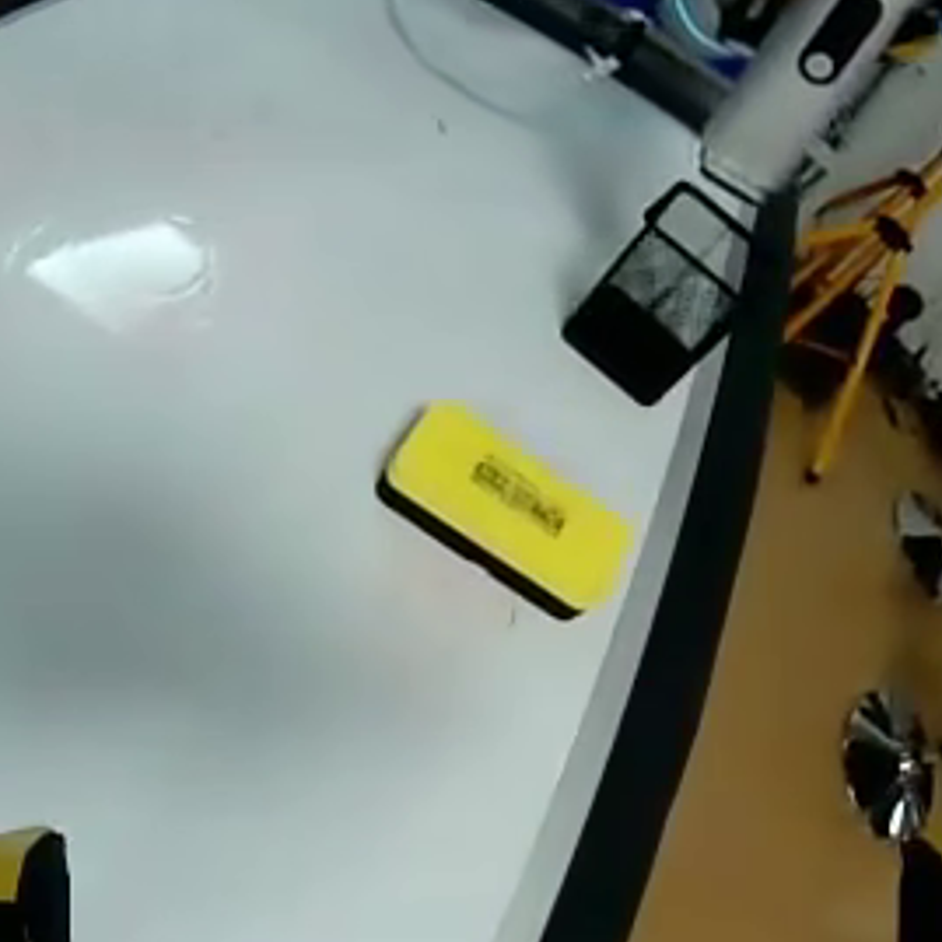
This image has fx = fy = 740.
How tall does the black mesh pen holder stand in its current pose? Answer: About 9.6 cm.
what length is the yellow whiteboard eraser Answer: About 11.2 cm.
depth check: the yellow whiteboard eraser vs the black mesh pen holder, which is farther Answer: The black mesh pen holder.
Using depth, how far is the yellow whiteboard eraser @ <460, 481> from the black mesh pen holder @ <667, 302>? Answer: About 16.2 cm.
